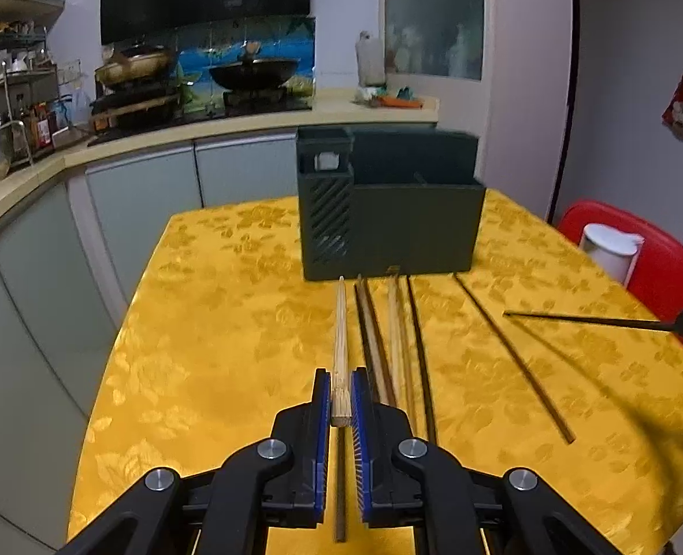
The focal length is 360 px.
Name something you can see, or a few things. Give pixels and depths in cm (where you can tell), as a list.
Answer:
- pale chopstick (339, 337)
- tabletop (220, 348): 31.7 cm
- holder (388, 204): 36.8 cm

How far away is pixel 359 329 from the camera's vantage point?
0.344 metres

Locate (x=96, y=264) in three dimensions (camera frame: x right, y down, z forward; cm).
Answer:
(-83.6, -5.4, 101.2)

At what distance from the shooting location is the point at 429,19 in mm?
958

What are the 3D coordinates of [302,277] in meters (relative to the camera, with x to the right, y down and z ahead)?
(-0.046, 0.000, 0.420)

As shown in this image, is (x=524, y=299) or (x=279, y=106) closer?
(x=524, y=299)

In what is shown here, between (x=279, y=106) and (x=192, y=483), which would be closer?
(x=192, y=483)

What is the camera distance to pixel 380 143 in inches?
14.61

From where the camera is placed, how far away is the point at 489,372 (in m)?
0.292

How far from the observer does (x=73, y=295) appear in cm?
85.9

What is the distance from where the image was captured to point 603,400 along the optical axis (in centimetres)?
25.1

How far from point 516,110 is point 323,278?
2.584 feet

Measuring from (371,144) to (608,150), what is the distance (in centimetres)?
211.2

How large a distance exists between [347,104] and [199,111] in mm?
523

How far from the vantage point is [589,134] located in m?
1.717

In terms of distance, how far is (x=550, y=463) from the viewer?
0.208 metres

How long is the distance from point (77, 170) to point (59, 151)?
28.8 cm

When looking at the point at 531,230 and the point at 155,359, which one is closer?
the point at 155,359
